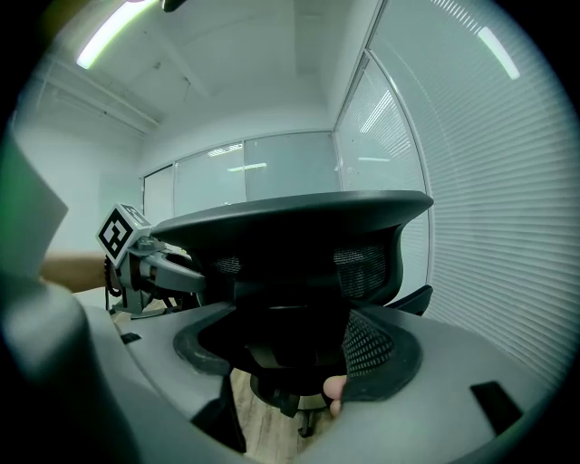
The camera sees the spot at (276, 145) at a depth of 1.69 metres.
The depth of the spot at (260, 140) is 1.69 metres.
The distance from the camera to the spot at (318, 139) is 1.67 metres.
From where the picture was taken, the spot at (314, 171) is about 1.69 metres away.
